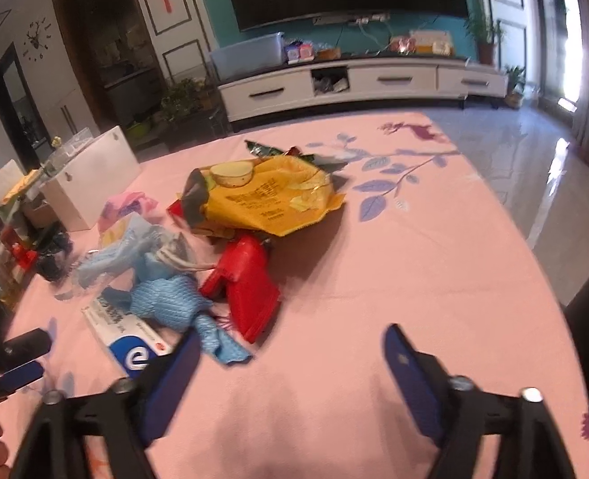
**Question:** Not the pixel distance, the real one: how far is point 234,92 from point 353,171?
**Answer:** About 168.6 centimeters.

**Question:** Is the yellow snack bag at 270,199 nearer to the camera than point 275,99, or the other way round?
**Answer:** The yellow snack bag at 270,199.

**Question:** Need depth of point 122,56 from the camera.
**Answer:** About 233.5 centimeters.

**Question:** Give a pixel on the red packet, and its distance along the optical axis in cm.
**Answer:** 248,279, 17.9 centimeters

